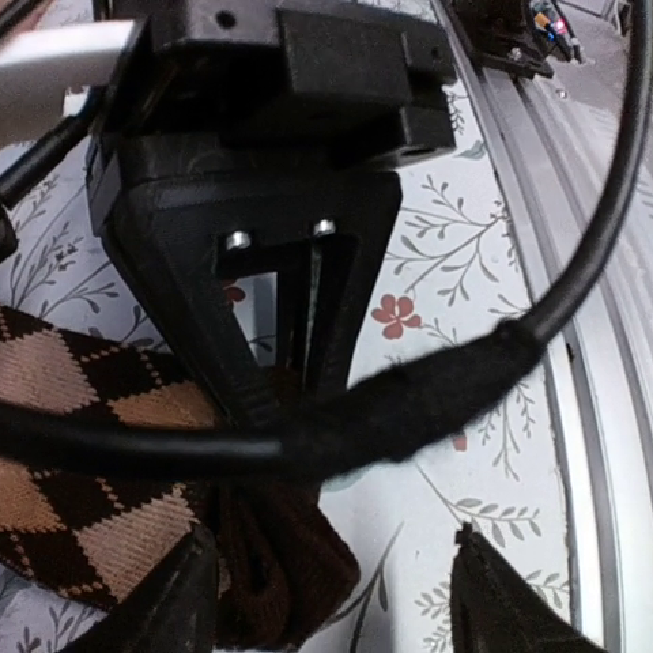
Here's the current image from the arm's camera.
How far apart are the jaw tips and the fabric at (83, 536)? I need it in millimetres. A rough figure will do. Around 68 millimeters
